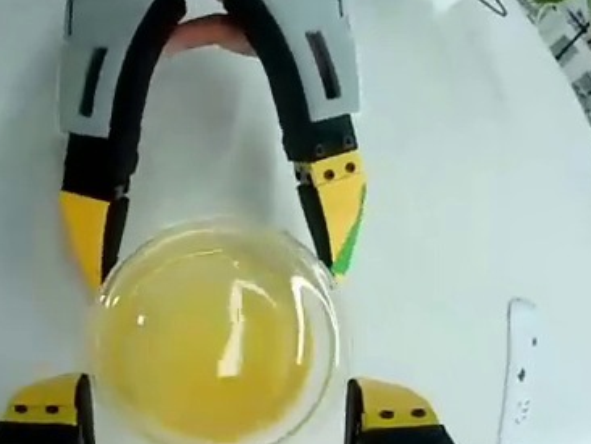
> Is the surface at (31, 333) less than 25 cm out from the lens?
yes
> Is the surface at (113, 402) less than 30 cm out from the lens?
yes
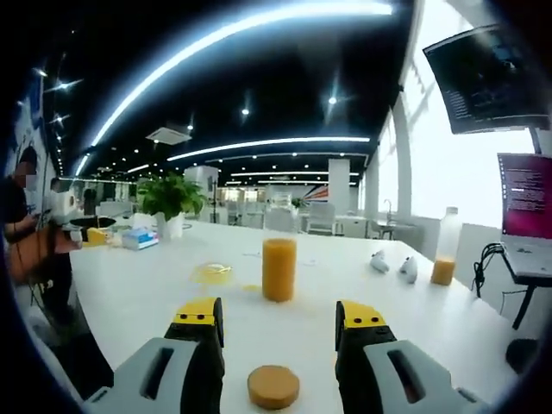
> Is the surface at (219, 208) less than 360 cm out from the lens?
no
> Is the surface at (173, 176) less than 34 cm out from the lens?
no
